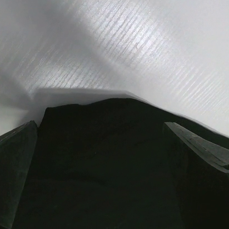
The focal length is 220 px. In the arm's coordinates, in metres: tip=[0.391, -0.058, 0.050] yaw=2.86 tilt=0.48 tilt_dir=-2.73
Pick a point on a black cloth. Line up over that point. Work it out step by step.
Black cloth: pixel (103, 153)
Spot straight below the gripper: (87, 103)
Error right in the picture: about 0.013 m
Error up in the picture: about -0.063 m
Picture right, in the arm's axes = (cos(yaw), sin(yaw)) = (cos(2.86), sin(2.86)) = (-0.961, 0.278)
Picture up, in the arm's axes = (-sin(yaw), cos(yaw)) = (-0.278, -0.961)
Move = error right * picture right + error up * picture up = 0.013 * (-0.961, 0.278) + (-0.063) * (-0.278, -0.961) = (0.005, 0.064) m
Target = tip + move = (0.391, -0.058) + (0.005, 0.064) = (0.396, 0.006) m
Distance to move = sqrt(0.005^2 + 0.064^2) = 0.064 m
Lined up before the move (within 0.02 m)? 0.064 >= 0.02, so no
